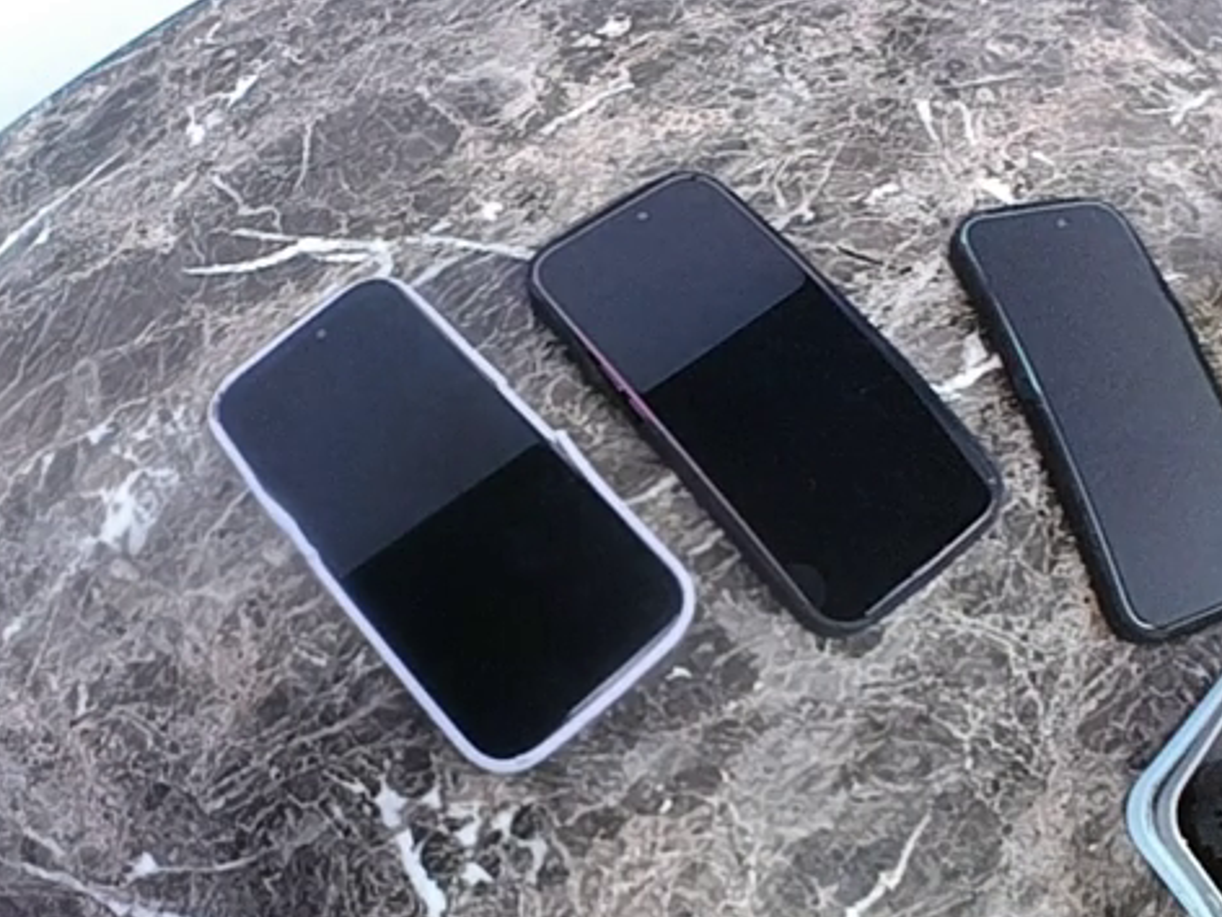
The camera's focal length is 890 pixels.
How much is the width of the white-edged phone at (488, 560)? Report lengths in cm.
7.5
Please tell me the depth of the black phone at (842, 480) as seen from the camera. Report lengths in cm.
23.8
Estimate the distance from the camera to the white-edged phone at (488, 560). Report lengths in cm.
23.7
